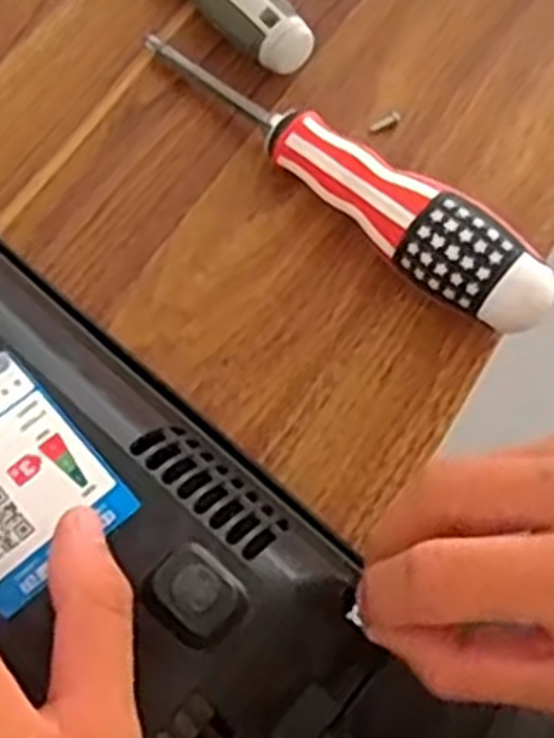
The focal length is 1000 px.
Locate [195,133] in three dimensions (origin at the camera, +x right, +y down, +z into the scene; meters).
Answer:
(-0.032, -0.093, 0.389)

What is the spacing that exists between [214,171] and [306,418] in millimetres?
105

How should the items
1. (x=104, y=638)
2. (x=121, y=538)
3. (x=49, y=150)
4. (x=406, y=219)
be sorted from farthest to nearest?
(x=49, y=150) > (x=406, y=219) > (x=121, y=538) > (x=104, y=638)

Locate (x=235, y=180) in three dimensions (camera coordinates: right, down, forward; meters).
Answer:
(-0.016, -0.073, 0.382)

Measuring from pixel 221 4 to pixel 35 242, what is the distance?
4.76 inches

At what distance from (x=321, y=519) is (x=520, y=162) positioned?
16.6cm

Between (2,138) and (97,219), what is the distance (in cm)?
5.2

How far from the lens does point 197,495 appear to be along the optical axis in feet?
0.957

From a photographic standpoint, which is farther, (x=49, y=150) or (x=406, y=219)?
(x=49, y=150)

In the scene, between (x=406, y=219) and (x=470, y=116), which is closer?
(x=406, y=219)

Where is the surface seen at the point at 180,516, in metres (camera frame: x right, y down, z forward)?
(-0.026, 0.039, 0.275)

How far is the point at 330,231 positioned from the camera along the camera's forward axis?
0.375m

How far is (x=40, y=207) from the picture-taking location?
0.369m

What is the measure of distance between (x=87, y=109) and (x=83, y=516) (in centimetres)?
19.2

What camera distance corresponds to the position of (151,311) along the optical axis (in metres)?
0.357

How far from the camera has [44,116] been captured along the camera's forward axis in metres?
0.385

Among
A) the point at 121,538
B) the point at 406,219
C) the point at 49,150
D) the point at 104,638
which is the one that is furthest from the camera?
the point at 49,150

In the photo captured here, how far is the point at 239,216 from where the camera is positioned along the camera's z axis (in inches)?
14.78

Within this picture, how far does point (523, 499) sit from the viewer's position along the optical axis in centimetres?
25.7

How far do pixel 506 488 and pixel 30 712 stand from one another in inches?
4.93

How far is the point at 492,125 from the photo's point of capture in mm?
401

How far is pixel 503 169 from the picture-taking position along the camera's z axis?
393mm

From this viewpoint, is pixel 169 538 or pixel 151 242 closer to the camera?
pixel 169 538
